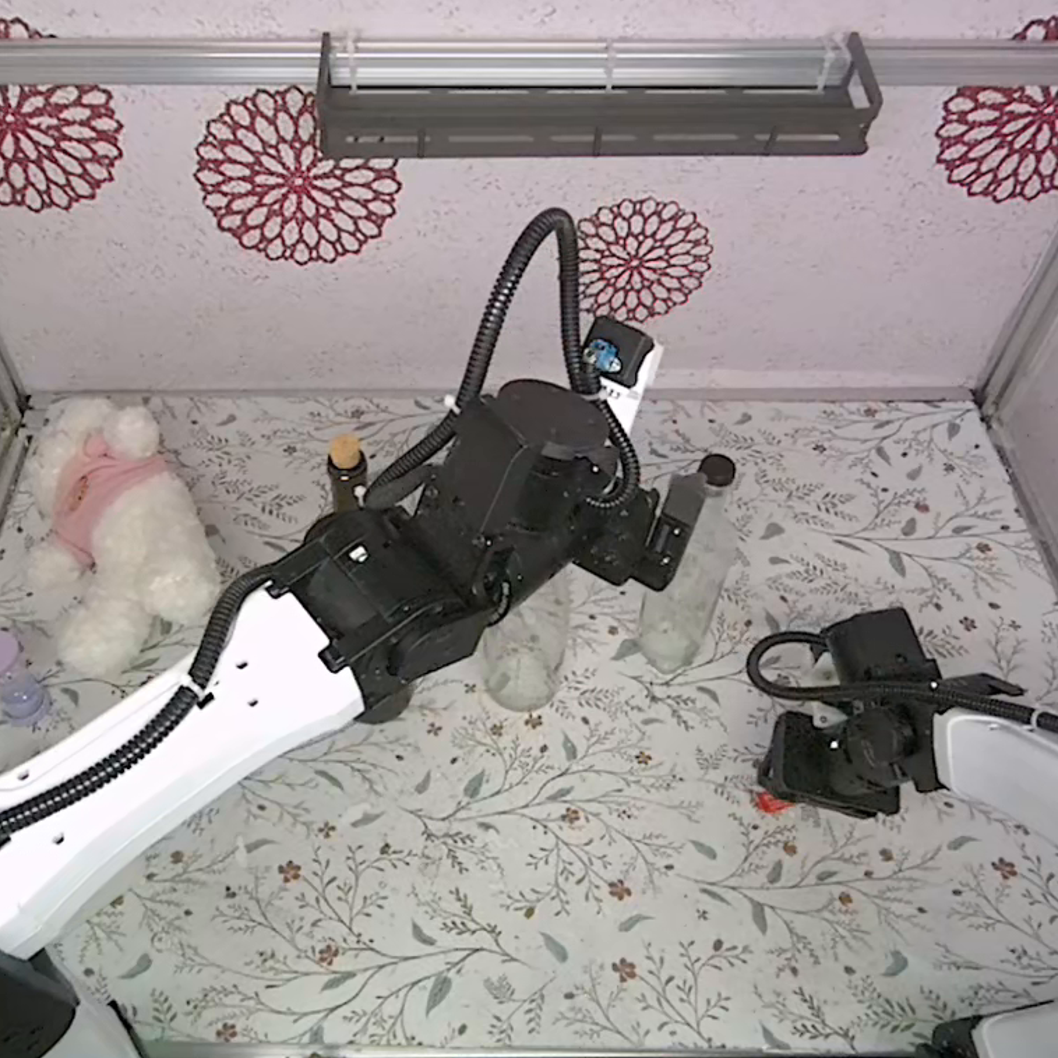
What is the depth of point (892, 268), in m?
1.156
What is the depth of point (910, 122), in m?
1.021
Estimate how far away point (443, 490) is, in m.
0.499
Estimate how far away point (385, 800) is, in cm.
92.5
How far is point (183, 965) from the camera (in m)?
0.834
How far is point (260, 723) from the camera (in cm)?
45.5
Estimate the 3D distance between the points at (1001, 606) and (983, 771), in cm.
49.4
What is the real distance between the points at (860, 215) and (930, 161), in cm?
8.4
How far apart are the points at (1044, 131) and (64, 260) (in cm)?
101.6
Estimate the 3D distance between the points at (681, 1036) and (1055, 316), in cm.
86.6
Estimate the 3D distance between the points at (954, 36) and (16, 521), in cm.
104.9
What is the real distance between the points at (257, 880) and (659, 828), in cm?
34.9
